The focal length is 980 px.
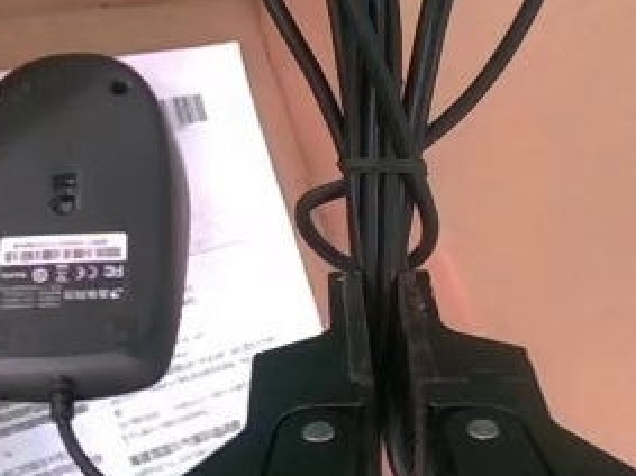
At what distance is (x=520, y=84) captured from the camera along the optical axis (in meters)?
0.321

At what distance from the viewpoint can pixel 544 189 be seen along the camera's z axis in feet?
1.036

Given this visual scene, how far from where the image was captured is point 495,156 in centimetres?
31.2

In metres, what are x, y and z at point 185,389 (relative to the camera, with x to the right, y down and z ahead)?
(-0.041, 0.048, 0.304)

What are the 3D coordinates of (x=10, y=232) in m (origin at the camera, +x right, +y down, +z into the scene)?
(-0.078, -0.001, 0.250)

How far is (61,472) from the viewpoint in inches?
10.95

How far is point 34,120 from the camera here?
0.259 meters

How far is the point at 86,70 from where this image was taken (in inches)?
10.54

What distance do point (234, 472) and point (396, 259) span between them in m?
0.050

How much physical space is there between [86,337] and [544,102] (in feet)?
0.550

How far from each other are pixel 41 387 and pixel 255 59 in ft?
0.503

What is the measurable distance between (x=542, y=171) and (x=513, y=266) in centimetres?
3.4

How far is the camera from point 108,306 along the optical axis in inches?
9.94

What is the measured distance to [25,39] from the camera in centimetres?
30.8

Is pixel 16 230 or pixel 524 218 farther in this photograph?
pixel 524 218

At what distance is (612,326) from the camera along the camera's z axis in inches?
12.38

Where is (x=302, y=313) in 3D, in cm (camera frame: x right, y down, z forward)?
(-0.5, 2.6, 33.3)

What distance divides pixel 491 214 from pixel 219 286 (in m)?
0.090

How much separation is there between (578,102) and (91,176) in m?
0.164
